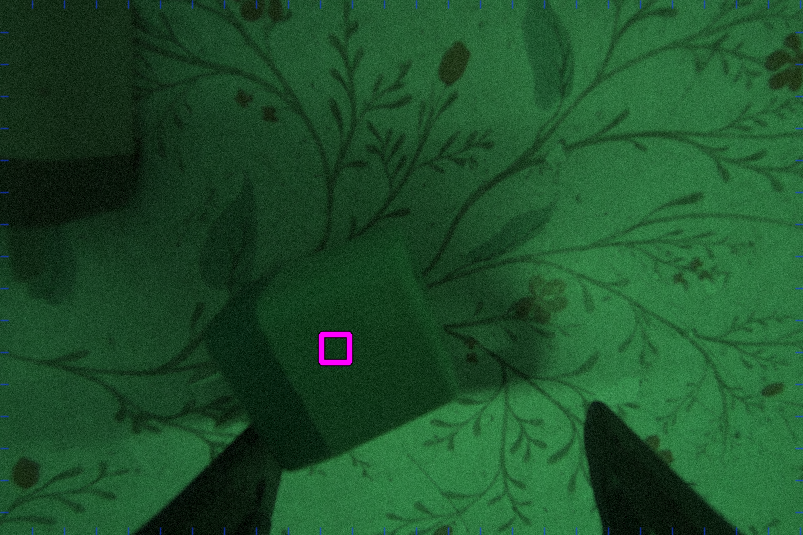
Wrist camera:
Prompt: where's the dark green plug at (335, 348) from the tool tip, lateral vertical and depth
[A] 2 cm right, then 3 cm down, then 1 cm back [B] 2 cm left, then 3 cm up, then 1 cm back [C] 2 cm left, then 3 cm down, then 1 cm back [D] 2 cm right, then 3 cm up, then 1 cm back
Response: B

